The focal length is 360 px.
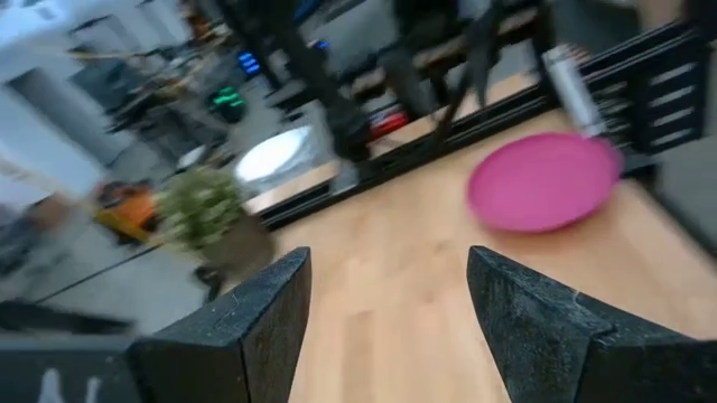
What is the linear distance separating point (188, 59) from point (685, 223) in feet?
17.107

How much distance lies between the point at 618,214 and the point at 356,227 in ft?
1.337

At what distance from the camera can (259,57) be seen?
1063mm

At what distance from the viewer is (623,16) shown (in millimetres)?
2173

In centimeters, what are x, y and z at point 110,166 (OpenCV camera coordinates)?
(-391.5, -60.6, 560.7)

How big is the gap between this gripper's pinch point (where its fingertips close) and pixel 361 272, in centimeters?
49.6

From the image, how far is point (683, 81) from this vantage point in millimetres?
597

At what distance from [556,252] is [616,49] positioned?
0.440 meters

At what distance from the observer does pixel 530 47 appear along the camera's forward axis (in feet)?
1.941

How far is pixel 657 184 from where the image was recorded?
44.9 centimetres

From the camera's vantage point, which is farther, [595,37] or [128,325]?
[128,325]

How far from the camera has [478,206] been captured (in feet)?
1.825

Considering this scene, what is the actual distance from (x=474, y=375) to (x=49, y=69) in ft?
21.034

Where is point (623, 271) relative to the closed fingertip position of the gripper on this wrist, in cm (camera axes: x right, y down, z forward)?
(27.6, 5.4, 28.3)

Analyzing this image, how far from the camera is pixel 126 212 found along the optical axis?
3.672m

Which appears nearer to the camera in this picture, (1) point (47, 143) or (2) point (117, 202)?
(2) point (117, 202)

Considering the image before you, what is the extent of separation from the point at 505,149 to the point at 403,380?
1.289 ft

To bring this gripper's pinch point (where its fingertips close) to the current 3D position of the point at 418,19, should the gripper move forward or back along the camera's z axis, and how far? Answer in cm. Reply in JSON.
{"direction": "forward", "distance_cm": 20.8}

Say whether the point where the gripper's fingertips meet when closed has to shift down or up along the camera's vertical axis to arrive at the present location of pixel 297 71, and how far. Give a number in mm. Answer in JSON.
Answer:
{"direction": "up", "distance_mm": 250}

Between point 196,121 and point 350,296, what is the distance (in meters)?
4.756

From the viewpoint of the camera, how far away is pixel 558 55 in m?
0.576

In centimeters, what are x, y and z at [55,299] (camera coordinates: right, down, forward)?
(-329.3, 101.7, 386.3)

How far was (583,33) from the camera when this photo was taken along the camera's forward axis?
2271 mm

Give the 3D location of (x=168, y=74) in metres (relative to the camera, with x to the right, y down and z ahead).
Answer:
(-2.317, -1.571, 4.328)

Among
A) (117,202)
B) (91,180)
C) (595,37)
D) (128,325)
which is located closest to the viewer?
(595,37)

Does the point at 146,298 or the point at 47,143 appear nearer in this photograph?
the point at 146,298

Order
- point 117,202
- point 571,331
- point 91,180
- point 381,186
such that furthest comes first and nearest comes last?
point 91,180
point 117,202
point 381,186
point 571,331
